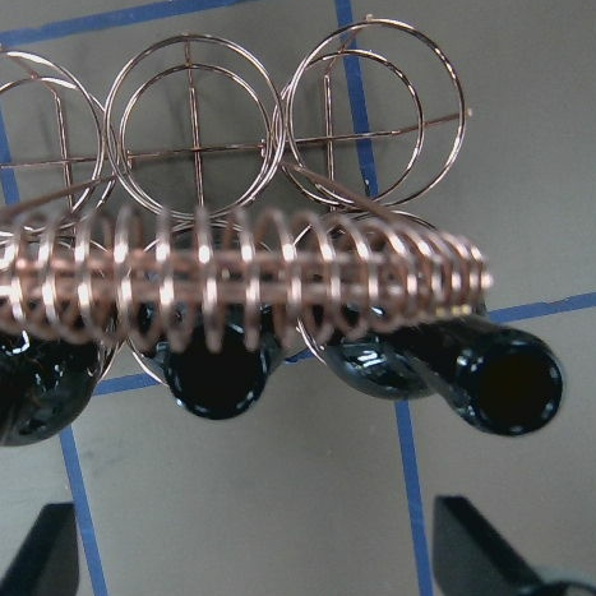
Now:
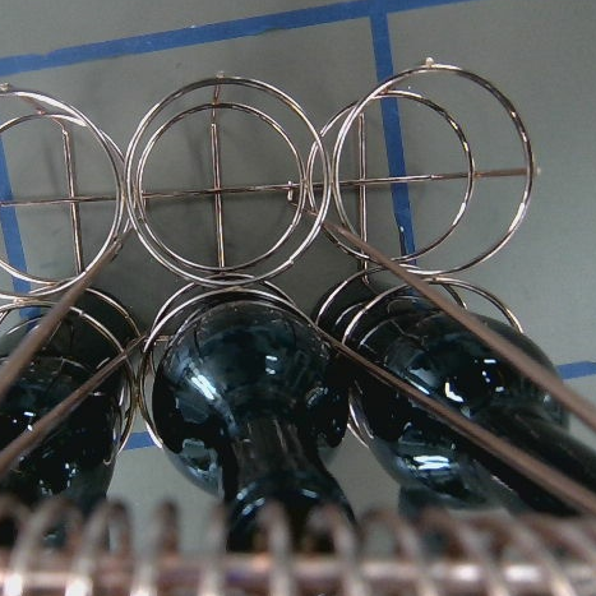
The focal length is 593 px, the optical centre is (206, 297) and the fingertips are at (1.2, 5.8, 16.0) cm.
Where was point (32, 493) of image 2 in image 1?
[29, 381]
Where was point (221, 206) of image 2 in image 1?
[200, 162]
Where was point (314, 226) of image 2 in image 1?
[272, 166]
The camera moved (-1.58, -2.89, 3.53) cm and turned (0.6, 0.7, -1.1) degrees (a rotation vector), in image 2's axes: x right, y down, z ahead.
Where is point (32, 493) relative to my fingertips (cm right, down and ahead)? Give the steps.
Match in image 1: (29, 381)
Lens distortion: small
Without the rotation = (29, 381) rotated by (-0.6, -0.7, 1.1) degrees = (19, 384)
Disparity in y = 384 - 493 = -109 px
Pixels from centre = 384 - 297 = 87 px
Depth = (focal length * move down - pixels from centre * move ahead) / disparity = (593 * (-2.89) - 87 * 3.53) / (-109) = (-1713.77 - 307.11) / (-109) = -2020.88 / (-109) = 18.5 cm
Right of the camera = (x - centre x) * depth / focal length = (32 - 206) * 18.5 / 593 = -5.4 cm
Down from the camera = (y - centre y) * depth / focal length = (493 - 297) * 18.5 / 593 = 6.1 cm
From the fingertips = (right, down, depth) - fingertips = (-5.4, 6.1, 18.5) - (1.2, 5.8, 16.0) = (-6.6, 0.3, 2.5) cm
If I closed now, would that point be between the fingertips? no
